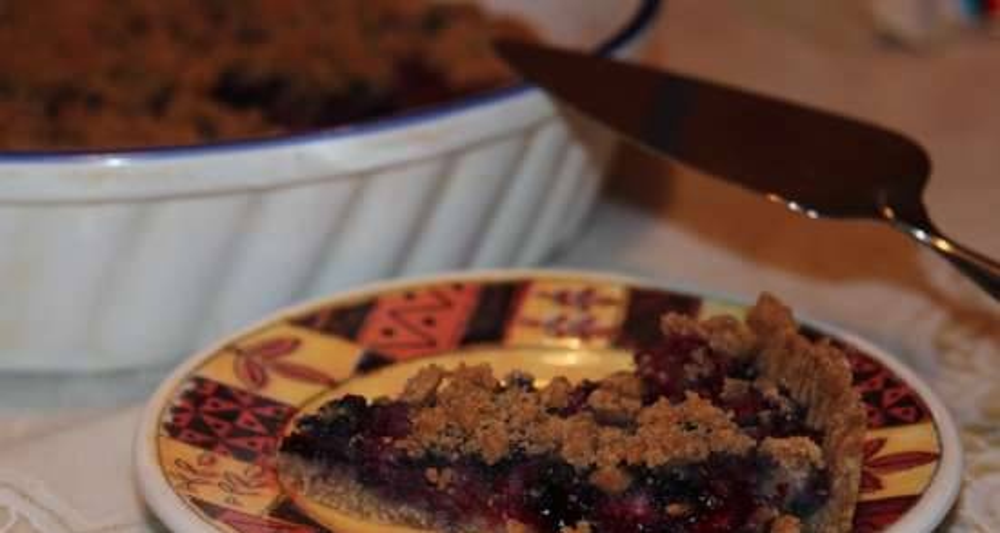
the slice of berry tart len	4.9 inches
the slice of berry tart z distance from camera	20.1 inches
